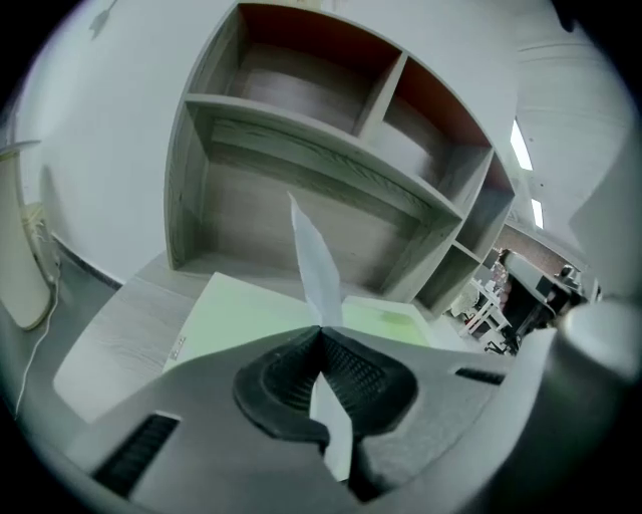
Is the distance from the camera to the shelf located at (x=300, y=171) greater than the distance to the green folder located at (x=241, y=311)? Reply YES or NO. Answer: YES
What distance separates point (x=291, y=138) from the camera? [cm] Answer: 27.0 cm
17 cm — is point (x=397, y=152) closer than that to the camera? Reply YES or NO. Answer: NO
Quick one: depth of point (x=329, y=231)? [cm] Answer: 40.7 cm
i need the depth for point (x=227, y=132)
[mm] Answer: 245 mm
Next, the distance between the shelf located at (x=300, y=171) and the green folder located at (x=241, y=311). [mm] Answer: 318 mm
